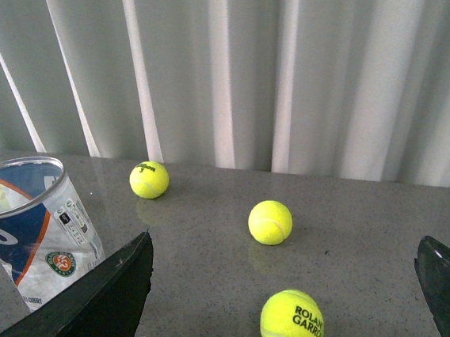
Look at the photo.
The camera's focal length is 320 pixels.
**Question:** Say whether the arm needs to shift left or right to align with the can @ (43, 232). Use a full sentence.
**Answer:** Measured against the claw, the can @ (43, 232) lies left.

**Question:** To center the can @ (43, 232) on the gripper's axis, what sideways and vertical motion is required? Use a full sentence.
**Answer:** The in-plane displacement from the gripper axis to the can @ (43, 232) amounts to 18cm to the left and 10cm down.

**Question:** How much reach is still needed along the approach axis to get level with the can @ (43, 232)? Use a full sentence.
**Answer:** The along-axis distance from the fingertips to the can @ (43, 232) works out to 12cm.

